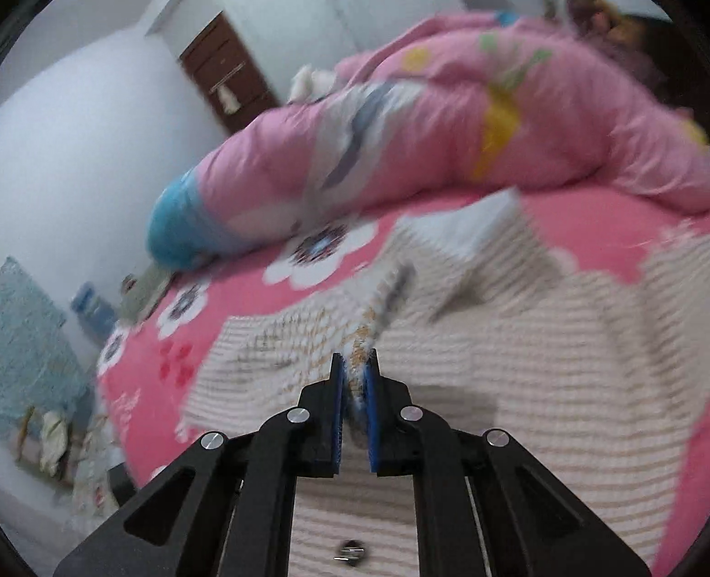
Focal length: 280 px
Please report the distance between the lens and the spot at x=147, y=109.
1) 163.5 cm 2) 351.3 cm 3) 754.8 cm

1)

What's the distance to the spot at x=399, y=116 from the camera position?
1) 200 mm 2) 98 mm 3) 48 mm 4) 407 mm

4)

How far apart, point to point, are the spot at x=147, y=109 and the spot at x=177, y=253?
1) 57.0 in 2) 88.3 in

2)

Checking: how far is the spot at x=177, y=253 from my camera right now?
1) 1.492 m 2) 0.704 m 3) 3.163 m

2)

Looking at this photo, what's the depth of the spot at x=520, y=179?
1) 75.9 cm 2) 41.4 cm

2)

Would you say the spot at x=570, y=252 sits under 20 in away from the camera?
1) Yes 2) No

1)

